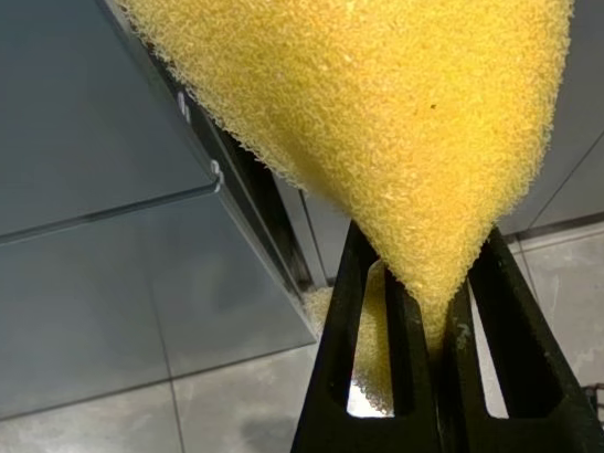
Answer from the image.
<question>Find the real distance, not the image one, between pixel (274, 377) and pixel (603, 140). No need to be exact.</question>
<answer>646 mm.</answer>
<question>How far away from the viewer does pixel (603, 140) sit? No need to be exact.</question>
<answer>661 mm.</answer>
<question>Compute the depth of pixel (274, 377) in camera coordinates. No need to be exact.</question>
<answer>1119 mm.</answer>
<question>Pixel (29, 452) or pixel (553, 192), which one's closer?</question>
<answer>Pixel (553, 192).</answer>
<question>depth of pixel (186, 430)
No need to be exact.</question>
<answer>1105 mm.</answer>
